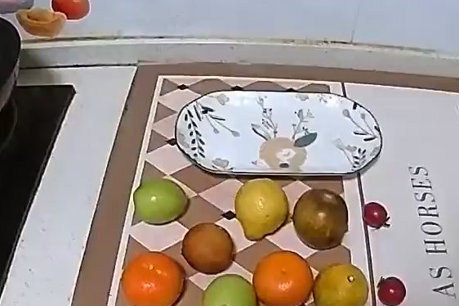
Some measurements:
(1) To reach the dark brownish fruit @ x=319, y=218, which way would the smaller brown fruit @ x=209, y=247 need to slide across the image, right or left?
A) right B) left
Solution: A
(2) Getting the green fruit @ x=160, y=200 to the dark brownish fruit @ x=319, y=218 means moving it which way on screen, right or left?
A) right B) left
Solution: A
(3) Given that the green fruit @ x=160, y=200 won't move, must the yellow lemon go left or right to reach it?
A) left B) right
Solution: A
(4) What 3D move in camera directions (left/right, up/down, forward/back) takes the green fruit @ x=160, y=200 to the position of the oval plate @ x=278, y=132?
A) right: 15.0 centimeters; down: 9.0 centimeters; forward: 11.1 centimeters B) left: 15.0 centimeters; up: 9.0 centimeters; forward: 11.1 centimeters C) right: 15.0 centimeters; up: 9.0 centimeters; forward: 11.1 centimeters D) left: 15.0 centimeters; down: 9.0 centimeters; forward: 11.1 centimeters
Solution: C
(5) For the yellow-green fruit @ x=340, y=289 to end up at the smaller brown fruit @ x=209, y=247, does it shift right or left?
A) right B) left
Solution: B
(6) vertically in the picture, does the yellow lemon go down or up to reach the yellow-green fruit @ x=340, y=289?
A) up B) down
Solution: B
